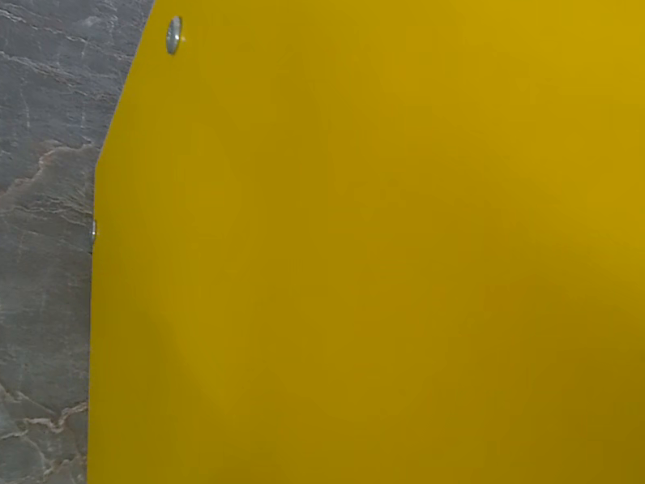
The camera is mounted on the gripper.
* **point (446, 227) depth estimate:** 59 mm.
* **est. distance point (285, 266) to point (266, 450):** 30 mm.
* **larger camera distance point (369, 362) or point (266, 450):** Point (266, 450).
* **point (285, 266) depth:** 96 mm.
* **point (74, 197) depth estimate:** 290 mm.
